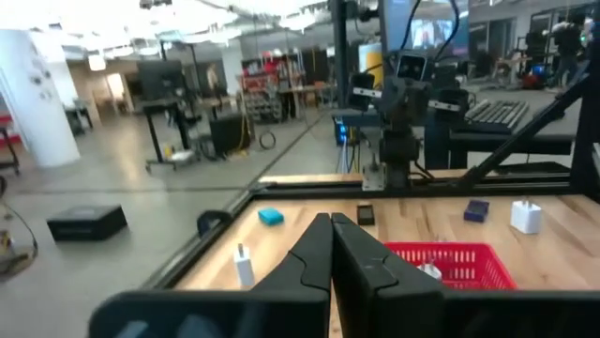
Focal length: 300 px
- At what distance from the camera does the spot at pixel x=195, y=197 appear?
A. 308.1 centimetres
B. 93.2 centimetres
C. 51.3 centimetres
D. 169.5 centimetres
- A. 308.1 centimetres
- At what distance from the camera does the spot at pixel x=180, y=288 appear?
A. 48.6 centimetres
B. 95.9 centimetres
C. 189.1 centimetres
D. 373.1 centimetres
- A. 48.6 centimetres
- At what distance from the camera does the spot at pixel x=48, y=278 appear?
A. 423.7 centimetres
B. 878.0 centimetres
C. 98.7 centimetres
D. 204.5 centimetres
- D. 204.5 centimetres
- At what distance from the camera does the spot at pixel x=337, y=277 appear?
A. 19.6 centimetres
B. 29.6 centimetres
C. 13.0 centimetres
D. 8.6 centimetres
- D. 8.6 centimetres
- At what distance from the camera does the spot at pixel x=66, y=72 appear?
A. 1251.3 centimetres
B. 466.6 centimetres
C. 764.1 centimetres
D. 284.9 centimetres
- B. 466.6 centimetres
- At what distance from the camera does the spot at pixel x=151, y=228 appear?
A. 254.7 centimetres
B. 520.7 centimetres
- A. 254.7 centimetres
